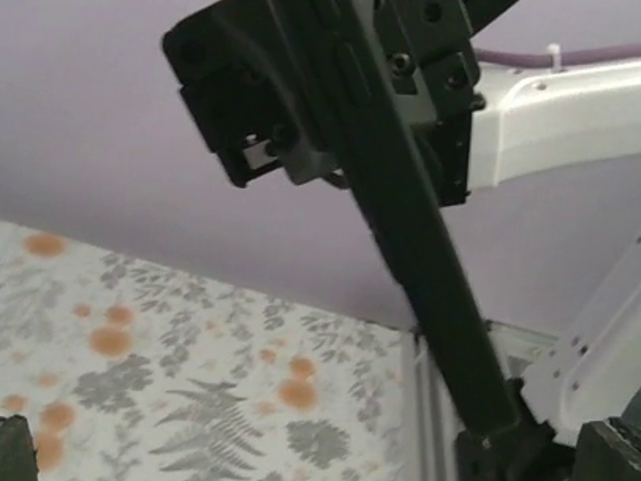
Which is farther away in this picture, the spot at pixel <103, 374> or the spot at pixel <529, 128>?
spot at pixel <103, 374>
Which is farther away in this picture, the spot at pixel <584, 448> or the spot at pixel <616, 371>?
spot at pixel <616, 371>
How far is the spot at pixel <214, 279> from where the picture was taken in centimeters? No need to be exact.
89
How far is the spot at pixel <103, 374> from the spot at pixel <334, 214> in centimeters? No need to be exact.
33
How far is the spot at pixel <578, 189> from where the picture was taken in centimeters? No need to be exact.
79
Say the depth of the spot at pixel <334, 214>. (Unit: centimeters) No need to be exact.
83
